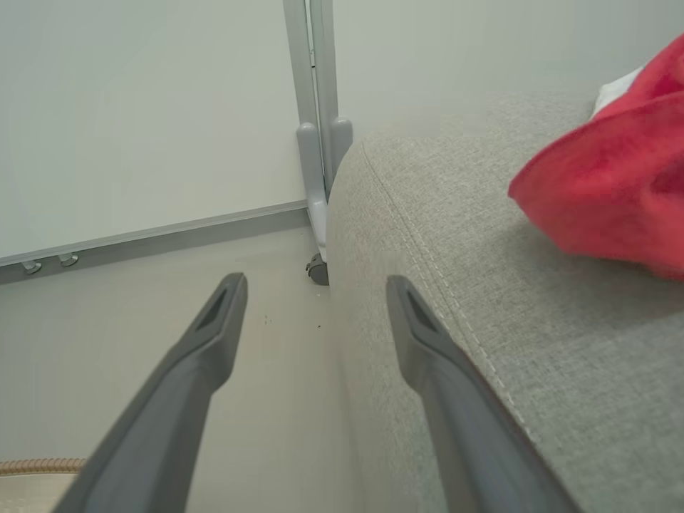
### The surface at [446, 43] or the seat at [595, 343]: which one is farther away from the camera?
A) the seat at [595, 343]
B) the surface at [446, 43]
B

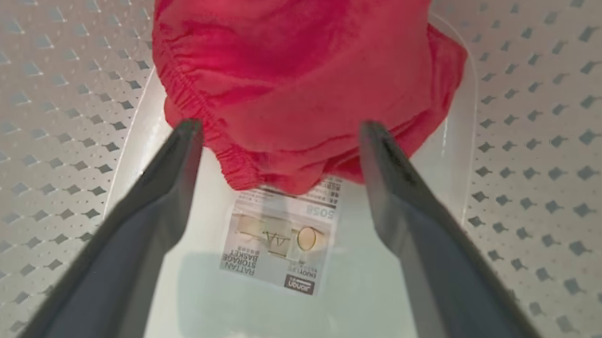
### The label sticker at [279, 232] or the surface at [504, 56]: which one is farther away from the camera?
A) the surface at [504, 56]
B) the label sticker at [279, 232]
B

